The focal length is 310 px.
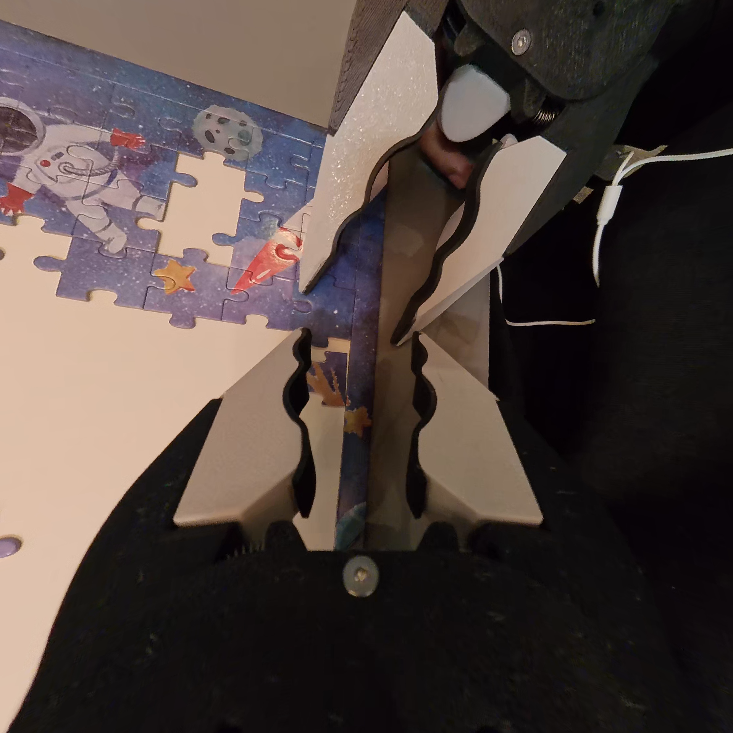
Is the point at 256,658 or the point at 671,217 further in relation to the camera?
the point at 671,217

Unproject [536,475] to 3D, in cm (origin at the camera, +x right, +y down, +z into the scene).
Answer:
(3.9, 2.5, 7.1)

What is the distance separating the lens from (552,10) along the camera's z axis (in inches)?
3.71

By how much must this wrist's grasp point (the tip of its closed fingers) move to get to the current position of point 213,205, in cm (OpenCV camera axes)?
(-7.7, -6.6, 0.2)

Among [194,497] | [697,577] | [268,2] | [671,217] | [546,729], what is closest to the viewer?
[546,729]

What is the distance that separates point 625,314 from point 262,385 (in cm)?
16.4

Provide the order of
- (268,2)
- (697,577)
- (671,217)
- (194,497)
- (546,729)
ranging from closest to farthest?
(546,729)
(194,497)
(697,577)
(671,217)
(268,2)

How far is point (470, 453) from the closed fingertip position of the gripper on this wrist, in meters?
0.088

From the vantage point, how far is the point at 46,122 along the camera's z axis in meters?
0.139

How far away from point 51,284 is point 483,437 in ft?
0.582

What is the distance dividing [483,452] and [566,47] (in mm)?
130

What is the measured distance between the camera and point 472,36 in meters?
0.101

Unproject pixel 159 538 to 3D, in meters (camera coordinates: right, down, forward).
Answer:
(-0.040, 0.033, 0.059)

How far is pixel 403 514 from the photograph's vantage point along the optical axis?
0.503 feet

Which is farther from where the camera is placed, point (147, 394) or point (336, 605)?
point (147, 394)

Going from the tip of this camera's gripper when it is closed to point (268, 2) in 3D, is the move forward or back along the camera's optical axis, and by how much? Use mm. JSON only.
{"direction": "forward", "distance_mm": 31}

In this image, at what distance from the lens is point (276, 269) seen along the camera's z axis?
0.515 feet

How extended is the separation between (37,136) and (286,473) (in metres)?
0.192

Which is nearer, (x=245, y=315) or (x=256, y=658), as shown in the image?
(x=256, y=658)

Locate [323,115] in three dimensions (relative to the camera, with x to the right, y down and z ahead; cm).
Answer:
(-2.6, -14.8, 18.1)

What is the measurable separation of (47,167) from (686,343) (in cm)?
28.3

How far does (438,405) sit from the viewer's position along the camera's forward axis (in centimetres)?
9.2

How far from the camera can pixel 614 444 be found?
0.138 m

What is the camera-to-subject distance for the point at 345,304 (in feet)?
0.540

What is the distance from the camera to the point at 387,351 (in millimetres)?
167

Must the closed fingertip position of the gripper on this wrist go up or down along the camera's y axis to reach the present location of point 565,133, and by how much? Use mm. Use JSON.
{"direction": "up", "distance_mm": 71}

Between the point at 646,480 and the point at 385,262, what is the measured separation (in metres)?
0.157
